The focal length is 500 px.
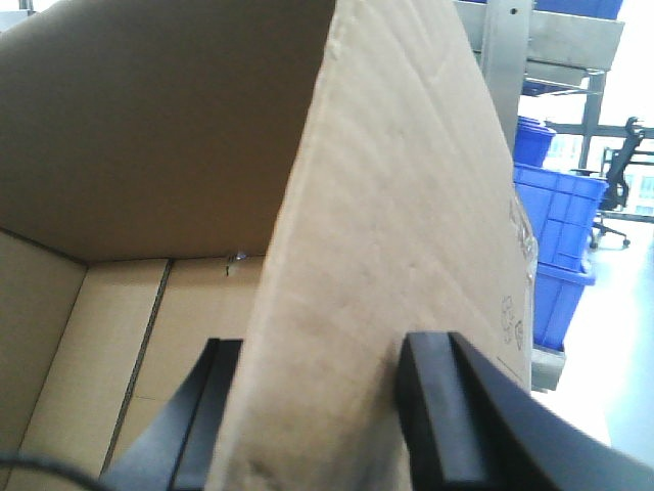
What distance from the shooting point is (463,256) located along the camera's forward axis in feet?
0.527

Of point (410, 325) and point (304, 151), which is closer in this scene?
point (304, 151)

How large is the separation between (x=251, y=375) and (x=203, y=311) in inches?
13.02

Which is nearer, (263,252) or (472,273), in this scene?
(472,273)

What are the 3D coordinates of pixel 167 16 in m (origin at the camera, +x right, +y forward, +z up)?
(-0.055, 0.175, 0.072)

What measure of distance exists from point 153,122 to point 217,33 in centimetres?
8.5

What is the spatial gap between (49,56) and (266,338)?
181 mm

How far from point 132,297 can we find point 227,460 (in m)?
0.383

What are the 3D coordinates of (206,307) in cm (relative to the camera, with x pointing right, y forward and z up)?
(-9.3, 39.2, -6.1)

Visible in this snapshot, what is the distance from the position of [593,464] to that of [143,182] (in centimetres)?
30.2

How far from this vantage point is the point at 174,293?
409 mm

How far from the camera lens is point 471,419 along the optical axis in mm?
82

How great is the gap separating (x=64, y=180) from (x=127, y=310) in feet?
0.434

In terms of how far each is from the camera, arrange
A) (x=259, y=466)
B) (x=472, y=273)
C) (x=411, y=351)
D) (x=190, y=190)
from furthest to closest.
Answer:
(x=190, y=190) → (x=472, y=273) → (x=411, y=351) → (x=259, y=466)

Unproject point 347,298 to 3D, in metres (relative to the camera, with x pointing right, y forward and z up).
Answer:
(0.004, 0.095, -0.013)

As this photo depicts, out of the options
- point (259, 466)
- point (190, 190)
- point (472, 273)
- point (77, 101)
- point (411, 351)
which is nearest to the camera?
point (259, 466)

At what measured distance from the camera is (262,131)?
243 mm

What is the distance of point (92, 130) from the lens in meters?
0.264

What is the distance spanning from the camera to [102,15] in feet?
0.582

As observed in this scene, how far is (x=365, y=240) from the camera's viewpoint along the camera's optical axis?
4.03 inches

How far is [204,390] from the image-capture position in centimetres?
8.9

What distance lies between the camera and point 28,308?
0.411 metres

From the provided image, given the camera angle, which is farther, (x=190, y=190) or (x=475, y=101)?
(x=190, y=190)
